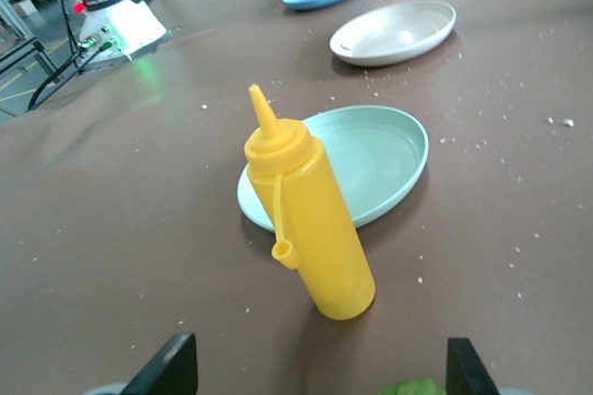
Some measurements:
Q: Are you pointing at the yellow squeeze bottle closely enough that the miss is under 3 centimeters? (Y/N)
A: N
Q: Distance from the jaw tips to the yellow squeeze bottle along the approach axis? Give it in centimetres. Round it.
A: 8 centimeters
